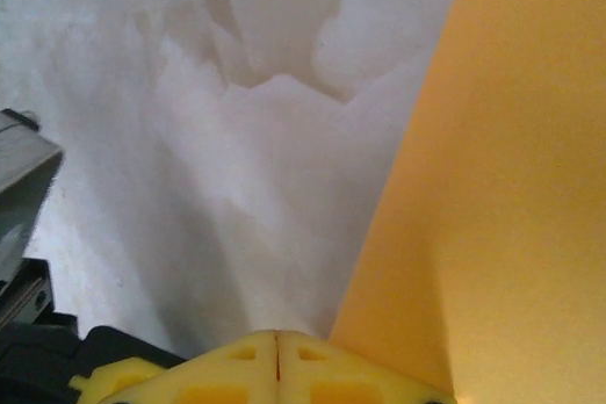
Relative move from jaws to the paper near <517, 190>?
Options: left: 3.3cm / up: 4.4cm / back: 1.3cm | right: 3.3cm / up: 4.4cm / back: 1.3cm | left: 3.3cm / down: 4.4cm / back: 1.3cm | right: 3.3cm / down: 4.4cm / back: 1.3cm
right: 3.3cm / up: 4.4cm / back: 1.3cm

